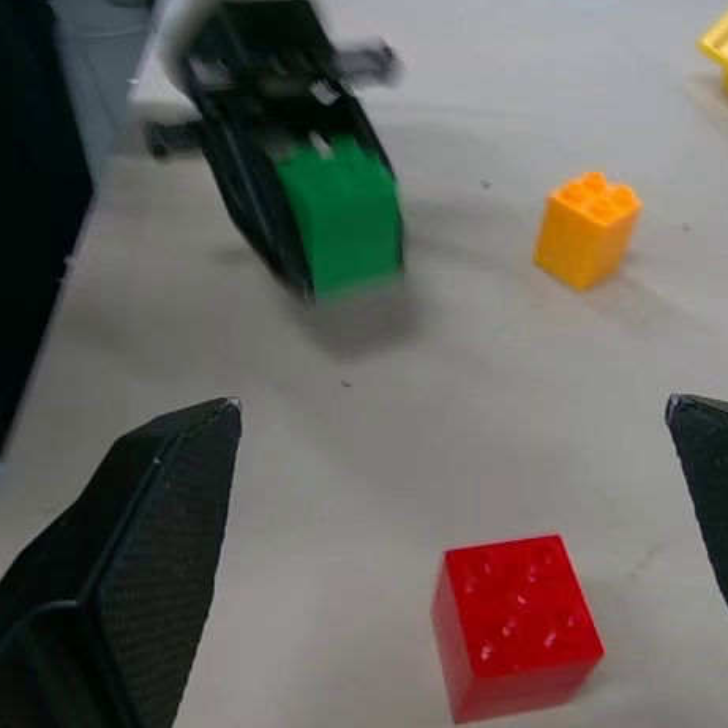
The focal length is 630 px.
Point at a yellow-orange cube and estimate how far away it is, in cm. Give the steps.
Position in the image: (588, 223)
Opposite edges: (561, 279), (607, 181)
Size in pixels = √((607 − 561)² + (279 − 181)²) = 108 px
True size ≈ 4.7 cm
Depth = focal length × true size ÷ size in pixels = 630 × 4.7 ÷ 108 = 27.4 cm
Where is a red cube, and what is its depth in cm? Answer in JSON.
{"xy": [518, 641], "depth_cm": 14.0}
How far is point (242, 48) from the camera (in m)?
0.216
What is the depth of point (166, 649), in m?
0.069
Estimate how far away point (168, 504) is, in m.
0.071
